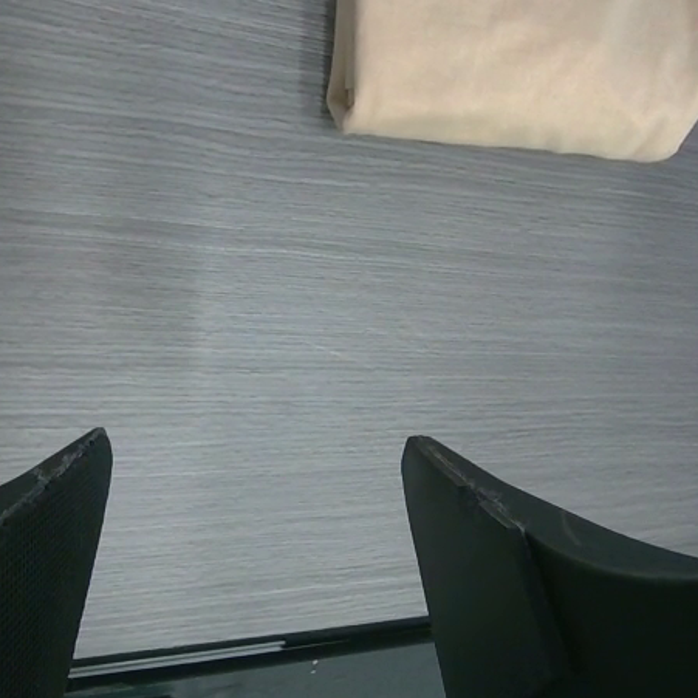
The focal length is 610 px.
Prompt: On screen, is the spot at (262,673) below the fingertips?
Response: Yes.

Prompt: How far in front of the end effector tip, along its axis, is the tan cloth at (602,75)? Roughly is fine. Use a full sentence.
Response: Measured along the approach axis, the fingertips are short of the tan cloth at (602,75) by 22 cm.

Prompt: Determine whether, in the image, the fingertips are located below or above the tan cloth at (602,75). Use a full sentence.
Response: In the image, the fingertips are below the tan cloth at (602,75).

